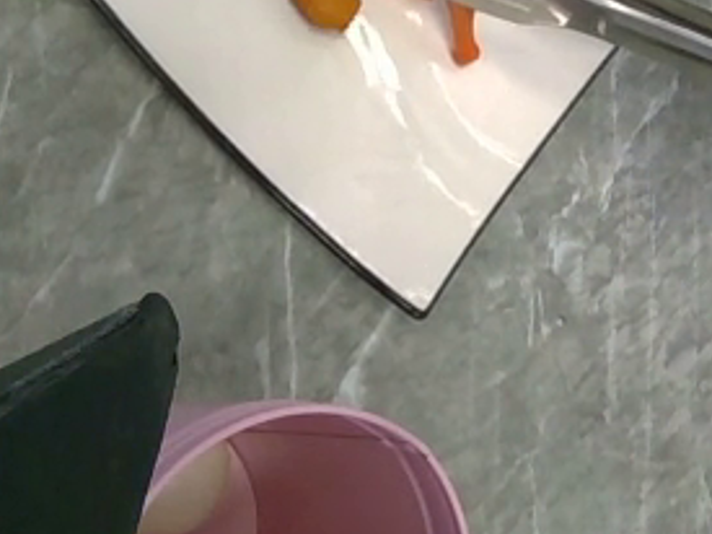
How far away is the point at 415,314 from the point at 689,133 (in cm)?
23.3

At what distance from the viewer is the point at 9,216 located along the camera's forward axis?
38.9 cm

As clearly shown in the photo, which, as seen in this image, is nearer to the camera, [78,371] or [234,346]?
[78,371]

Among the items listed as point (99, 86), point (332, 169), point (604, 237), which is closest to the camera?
point (99, 86)

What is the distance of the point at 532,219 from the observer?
505mm

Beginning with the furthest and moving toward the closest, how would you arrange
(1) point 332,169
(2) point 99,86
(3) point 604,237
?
(3) point 604,237 → (1) point 332,169 → (2) point 99,86

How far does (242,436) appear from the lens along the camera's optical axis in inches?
16.03

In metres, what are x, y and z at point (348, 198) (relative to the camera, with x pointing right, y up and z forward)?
(-0.003, 0.030, 0.438)

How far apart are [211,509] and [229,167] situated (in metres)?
0.136

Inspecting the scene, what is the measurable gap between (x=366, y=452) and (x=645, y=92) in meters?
0.332

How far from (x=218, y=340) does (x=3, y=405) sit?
31.3 cm

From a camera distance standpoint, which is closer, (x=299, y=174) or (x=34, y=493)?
(x=34, y=493)

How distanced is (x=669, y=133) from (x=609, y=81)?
0.166ft

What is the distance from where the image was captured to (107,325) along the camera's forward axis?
0.457 ft

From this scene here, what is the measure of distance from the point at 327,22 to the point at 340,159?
0.059 meters

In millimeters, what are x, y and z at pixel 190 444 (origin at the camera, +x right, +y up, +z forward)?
(-39, -43, 256)

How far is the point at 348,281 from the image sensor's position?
0.452 metres

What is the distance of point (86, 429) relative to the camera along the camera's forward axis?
4.97 inches

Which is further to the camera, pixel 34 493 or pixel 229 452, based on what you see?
pixel 229 452

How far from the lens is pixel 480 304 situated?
0.484m

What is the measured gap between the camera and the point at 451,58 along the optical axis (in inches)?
18.71

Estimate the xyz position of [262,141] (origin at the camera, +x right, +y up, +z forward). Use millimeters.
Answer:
(-37, 52, 423)

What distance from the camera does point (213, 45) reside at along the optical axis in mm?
418
